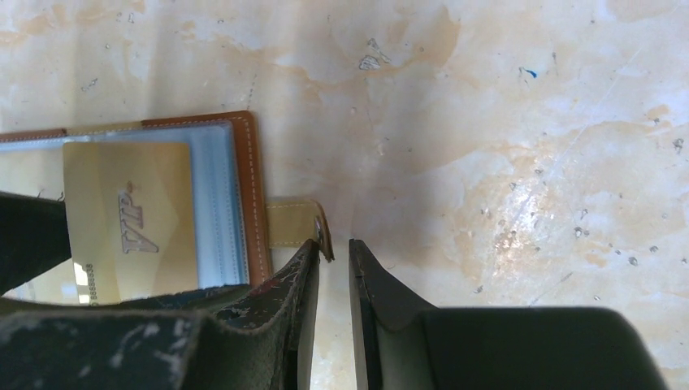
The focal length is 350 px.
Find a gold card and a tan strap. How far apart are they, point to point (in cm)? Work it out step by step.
Gold card: pixel (127, 178), depth: about 15.3 cm
Tan strap: pixel (297, 223), depth: about 15.6 cm
Gap in the image plane: about 7.7 cm
Depth gap = 15.6 - 15.3 = 0.3 cm
Total distance = sqrt(gap in the image plane^2 + depth gap^2) = sqrt(7.7^2 + 0.3^2) = 7.7 cm
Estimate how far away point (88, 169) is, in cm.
15.2
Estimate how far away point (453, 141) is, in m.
0.134
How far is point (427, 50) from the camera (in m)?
0.131
